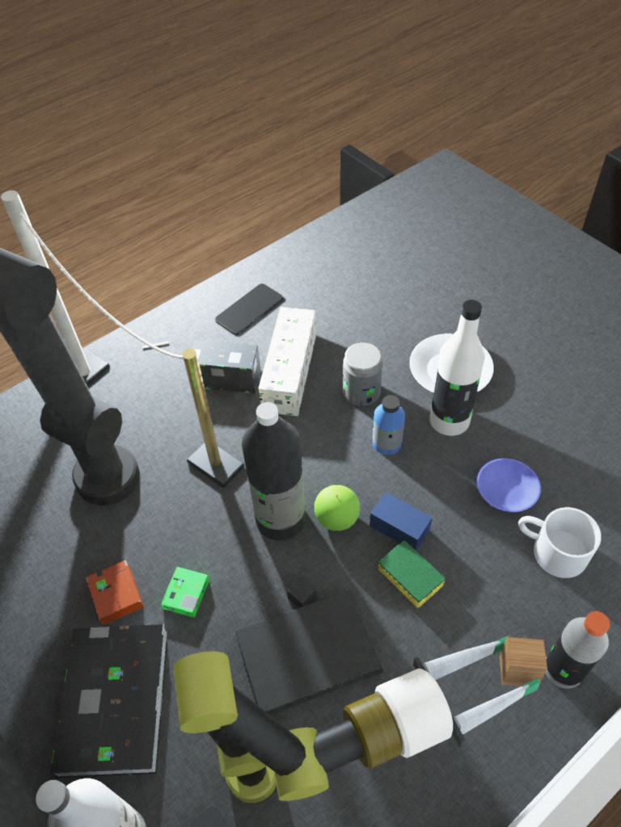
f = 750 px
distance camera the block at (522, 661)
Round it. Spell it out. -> Eighty-nine centimetres
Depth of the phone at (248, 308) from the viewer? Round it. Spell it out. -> One hundred sixty centimetres
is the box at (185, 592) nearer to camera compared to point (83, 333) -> Yes
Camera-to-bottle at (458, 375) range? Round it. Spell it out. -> One hundred twenty-six centimetres
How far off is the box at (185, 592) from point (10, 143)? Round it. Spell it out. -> Two hundred fifty-eight centimetres
